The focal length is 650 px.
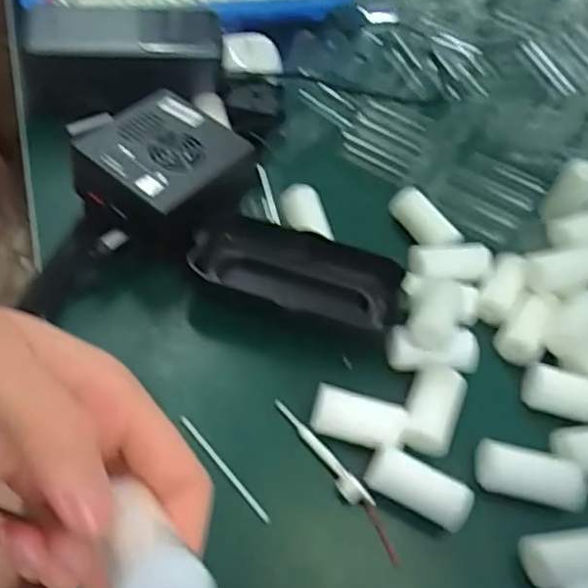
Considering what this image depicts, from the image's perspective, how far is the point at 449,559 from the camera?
0.358 m

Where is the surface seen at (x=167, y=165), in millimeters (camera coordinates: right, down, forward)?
(-69, -69, 343)

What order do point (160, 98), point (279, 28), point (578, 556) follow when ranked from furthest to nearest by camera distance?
point (279, 28) → point (160, 98) → point (578, 556)

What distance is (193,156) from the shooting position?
35.0 centimetres

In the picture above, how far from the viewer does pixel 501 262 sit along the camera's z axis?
388 mm

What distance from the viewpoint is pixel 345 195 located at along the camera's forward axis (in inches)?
17.29

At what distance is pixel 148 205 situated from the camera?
0.328 meters

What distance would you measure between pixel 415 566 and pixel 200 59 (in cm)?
32.9

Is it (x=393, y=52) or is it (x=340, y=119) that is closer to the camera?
(x=340, y=119)

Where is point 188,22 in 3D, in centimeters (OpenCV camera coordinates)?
(-7.5, -18.8, 44.4)

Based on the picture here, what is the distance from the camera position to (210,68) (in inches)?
16.58

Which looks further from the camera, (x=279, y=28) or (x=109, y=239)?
(x=279, y=28)

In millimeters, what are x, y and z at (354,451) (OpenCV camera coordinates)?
(27, 75, 312)

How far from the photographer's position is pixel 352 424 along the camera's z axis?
31.4cm

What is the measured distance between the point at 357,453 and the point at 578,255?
0.164m

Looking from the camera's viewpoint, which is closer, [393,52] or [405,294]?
[405,294]

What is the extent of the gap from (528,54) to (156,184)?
12.66 inches

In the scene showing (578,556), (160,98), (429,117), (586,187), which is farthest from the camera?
(429,117)

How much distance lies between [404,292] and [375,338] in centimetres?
2.9

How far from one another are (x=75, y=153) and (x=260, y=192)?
117mm

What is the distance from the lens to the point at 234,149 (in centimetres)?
35.5

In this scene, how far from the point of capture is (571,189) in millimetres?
411

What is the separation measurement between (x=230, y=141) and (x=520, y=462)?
0.217 m
